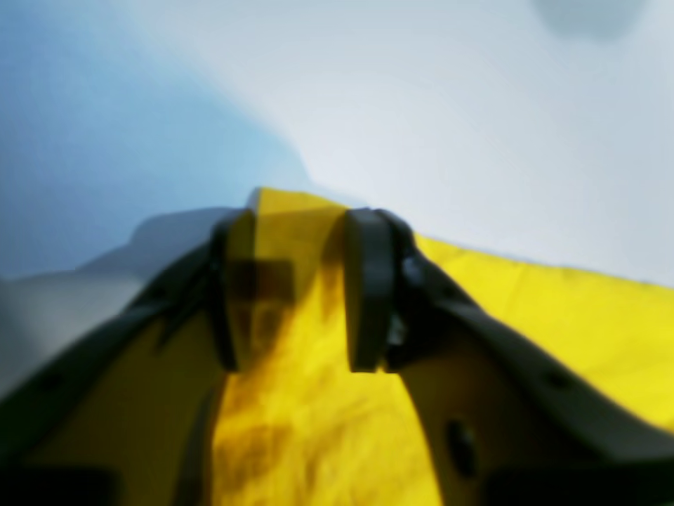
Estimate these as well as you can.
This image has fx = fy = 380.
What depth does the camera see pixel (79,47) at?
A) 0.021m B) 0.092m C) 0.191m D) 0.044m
B

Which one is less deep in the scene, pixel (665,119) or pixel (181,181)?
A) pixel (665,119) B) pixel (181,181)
B

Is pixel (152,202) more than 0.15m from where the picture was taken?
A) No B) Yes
A

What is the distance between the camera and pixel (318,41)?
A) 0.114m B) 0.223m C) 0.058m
A

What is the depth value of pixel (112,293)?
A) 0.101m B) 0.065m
A

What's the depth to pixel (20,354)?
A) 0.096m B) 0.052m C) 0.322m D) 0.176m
A

